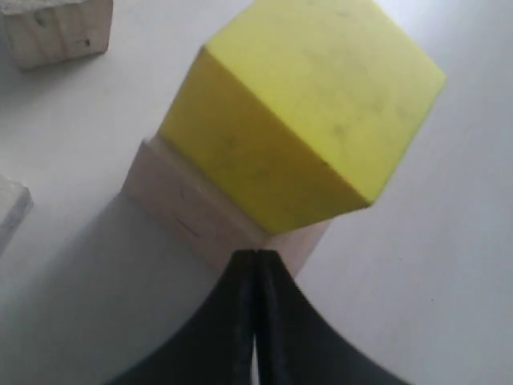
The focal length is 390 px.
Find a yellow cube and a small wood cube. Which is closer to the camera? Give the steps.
Yellow cube: pixel (300, 107), depth ≈ 10.1 cm
Small wood cube: pixel (45, 32), depth ≈ 19.1 cm
Depths: 10.1 < 19.1
Answer: yellow cube
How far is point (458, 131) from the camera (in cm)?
34.1
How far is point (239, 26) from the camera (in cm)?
10.2
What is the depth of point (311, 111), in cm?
10.3
